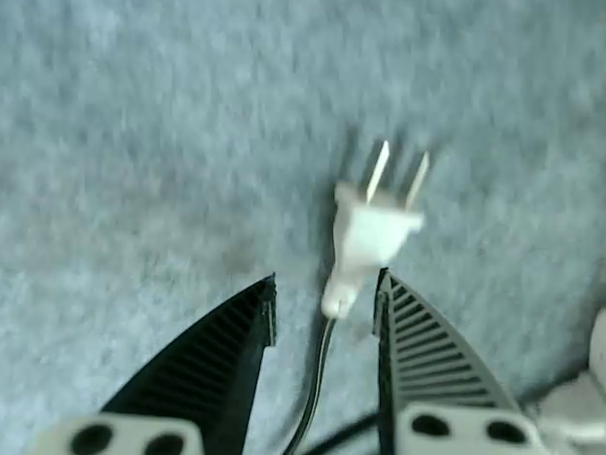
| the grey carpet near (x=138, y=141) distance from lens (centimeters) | 10.9 |
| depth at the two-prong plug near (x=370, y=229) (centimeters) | 12.0 |
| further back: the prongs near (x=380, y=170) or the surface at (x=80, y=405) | surface at (x=80, y=405) |
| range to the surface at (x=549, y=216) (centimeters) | 14.1 |
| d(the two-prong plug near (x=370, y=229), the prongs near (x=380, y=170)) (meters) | 0.017 |
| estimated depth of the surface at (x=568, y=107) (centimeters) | 12.5 |
